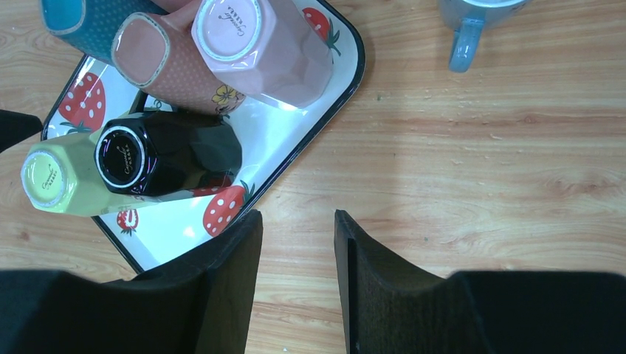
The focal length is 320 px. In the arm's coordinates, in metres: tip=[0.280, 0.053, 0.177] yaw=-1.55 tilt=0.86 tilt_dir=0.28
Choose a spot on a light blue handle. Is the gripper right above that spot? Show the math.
Light blue handle: at (468, 32)
Going straight down, the gripper lands at: (351, 189)
Offset right in the image: about 0.086 m
Offset up in the image: about 0.110 m
Image right, in the arm's axes = (cos(yaw), sin(yaw)) = (cos(-1.55), sin(-1.55)) = (0.021, -1.000)
Image up, in the arm's axes = (-sin(yaw), cos(yaw)) = (1.000, 0.021)
Move = offset right * image right + offset up * image up = 0.086 * (0.021, -1.000) + 0.110 * (1.000, 0.021) = (0.112, -0.084) m
Target = tip + move = (0.280, 0.053) + (0.112, -0.084) = (0.392, -0.031) m
Length of the move = sqrt(0.112^2 + (-0.084)^2) = 0.140 m
Lined up (within 0.02 m)? 0.140 >= 0.02, so no
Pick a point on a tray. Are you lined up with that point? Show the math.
Tray: at (153, 232)
Going straight down, the gripper lands at: (351, 189)
Offset right in the image: about -0.234 m
Offset up in the image: about -0.058 m
Image right, in the arm's axes = (cos(yaw), sin(yaw)) = (cos(-1.55), sin(-1.55)) = (0.021, -1.000)
Image up, in the arm's axes = (-sin(yaw), cos(yaw)) = (1.000, 0.021)
Move = offset right * image right + offset up * image up = -0.234 * (0.021, -1.000) + (-0.058) * (1.000, 0.021) = (-0.063, 0.233) m
Target = tip + move = (0.280, 0.053) + (-0.063, 0.233) = (0.217, 0.286) m
Length of the move = sqrt((-0.063)^2 + 0.233^2) = 0.241 m
Lined up (within 0.02 m)? 0.241 >= 0.02, so no
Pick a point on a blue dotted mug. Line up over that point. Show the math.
Blue dotted mug: at (81, 21)
Going straight down, the gripper lands at: (351, 189)
Offset right in the image: about -0.195 m
Offset up in the image: about 0.134 m
Image right, in the arm's axes = (cos(yaw), sin(yaw)) = (cos(-1.55), sin(-1.55)) = (0.021, -1.000)
Image up, in the arm's axes = (-sin(yaw), cos(yaw)) = (1.000, 0.021)
Move = offset right * image right + offset up * image up = -0.195 * (0.021, -1.000) + 0.134 * (1.000, 0.021) = (0.130, 0.198) m
Target = tip + move = (0.280, 0.053) + (0.130, 0.198) = (0.410, 0.251) m
Length of the move = sqrt(0.130^2 + 0.198^2) = 0.237 m
Lined up to begin with (within 0.02 m)? 0.237 >= 0.02, so no
